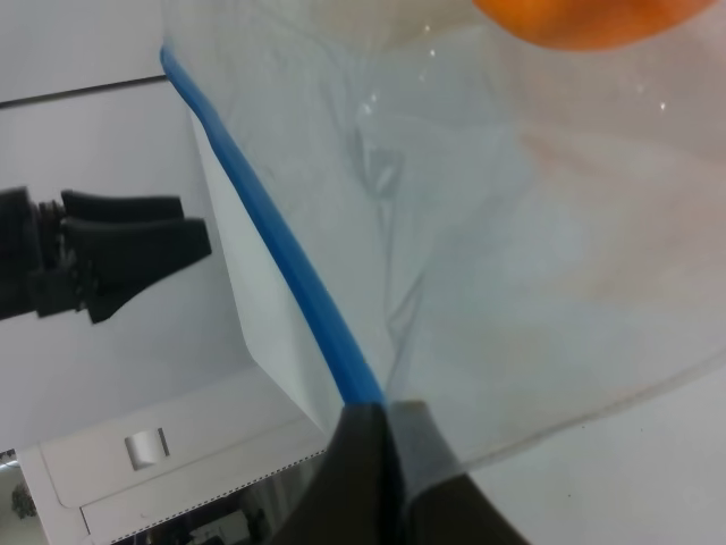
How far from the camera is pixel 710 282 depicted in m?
0.180

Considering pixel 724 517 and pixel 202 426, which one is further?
pixel 202 426

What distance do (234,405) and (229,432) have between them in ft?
0.190

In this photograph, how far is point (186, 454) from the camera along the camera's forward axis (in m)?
1.290

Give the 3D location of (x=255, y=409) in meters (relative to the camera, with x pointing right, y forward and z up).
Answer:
(-0.200, 1.312, -0.253)

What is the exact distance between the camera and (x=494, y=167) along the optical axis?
24.7 cm

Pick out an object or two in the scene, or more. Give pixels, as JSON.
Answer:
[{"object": "blue strip", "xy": [273, 243]}, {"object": "fruit", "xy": [590, 17]}]

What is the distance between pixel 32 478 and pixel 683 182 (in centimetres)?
125.1

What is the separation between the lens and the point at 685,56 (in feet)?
0.555

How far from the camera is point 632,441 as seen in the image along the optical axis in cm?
20.7

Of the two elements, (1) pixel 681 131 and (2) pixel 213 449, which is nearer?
(1) pixel 681 131

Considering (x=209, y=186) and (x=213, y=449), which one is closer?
(x=209, y=186)

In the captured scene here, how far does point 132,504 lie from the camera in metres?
1.278

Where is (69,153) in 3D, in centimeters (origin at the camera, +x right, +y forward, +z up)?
(-28.7, 68.2, 12.2)

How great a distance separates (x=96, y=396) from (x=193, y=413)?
47.3cm

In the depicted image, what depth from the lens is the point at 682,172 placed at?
0.587ft

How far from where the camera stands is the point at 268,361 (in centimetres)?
73.7

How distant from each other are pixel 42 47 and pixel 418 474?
66.9 cm
